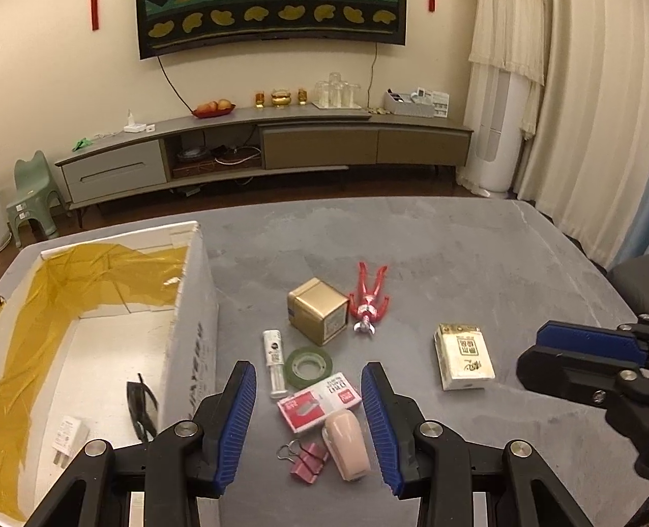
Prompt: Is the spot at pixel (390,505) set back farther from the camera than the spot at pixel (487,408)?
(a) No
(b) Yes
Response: (a) No

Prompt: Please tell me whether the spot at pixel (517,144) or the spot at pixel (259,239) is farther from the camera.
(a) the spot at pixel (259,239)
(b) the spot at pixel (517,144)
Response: (b) the spot at pixel (517,144)

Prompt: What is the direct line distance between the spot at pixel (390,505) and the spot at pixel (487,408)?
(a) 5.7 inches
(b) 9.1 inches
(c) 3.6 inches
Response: (a) 5.7 inches

